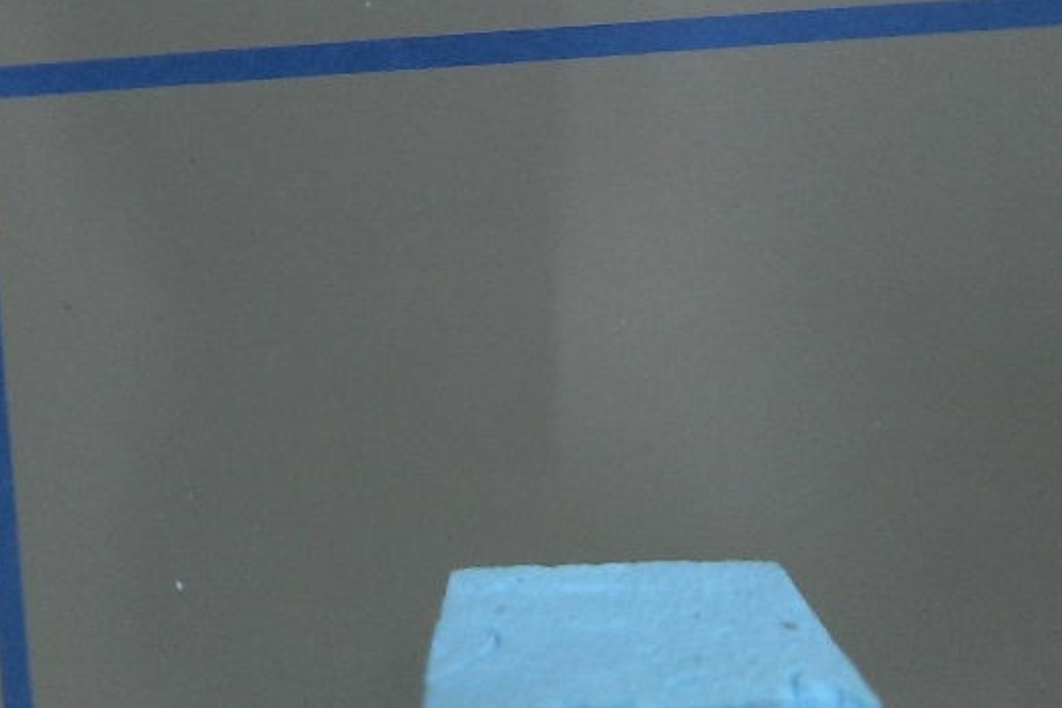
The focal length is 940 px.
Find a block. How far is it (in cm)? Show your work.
Location: (635, 651)
Opposite edges: (430, 652), (842, 652)
Span in the image = 842 - 430 = 412 px
Actual span ≈ 5.2 cm
Depth = focal length × actual span / span in the image = 940 × 5.2 / 412 = 11.9 cm
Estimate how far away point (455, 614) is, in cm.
13.4
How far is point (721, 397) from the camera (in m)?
0.30
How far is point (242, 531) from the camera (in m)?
0.30
